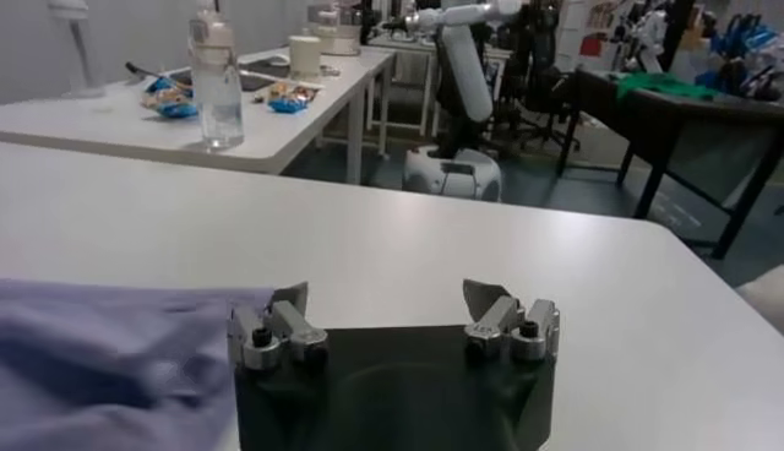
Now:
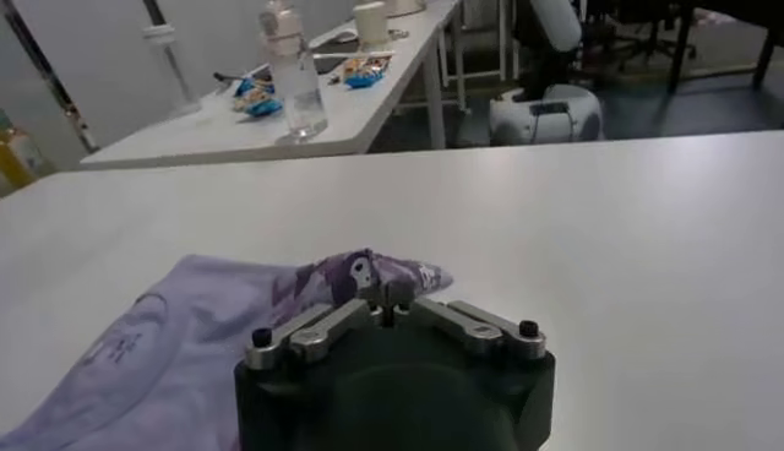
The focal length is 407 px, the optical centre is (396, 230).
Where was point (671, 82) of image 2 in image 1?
[560, 167]
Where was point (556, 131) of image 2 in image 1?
[462, 190]
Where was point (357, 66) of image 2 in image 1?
[283, 92]
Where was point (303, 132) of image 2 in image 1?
[215, 143]
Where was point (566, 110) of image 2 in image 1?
[472, 173]
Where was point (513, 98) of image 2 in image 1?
[428, 153]
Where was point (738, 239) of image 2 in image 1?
[578, 297]
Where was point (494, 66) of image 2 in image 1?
[415, 121]
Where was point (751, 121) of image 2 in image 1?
[614, 210]
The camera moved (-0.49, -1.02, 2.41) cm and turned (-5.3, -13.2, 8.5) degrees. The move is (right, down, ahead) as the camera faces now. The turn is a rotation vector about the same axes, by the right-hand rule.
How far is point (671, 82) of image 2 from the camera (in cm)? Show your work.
Same point in image 1: (560, 167)
Lens distortion: small
Corrected for the turn = (560, 167) rotated by (5.3, 13.2, -8.5) degrees = (671, 81)
Disparity in y = 81 - 82 = -1 px, too small to triangulate
Depth by eye: about 261.3 cm
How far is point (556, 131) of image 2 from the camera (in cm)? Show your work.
Same point in image 1: (462, 190)
Lens distortion: small
Corrected for the turn = (462, 190) rotated by (5.3, 13.2, -8.5) degrees = (555, 130)
Disparity in x = 555 - 556 = -1 px, too small to triangulate
Depth by eye: about 200.9 cm
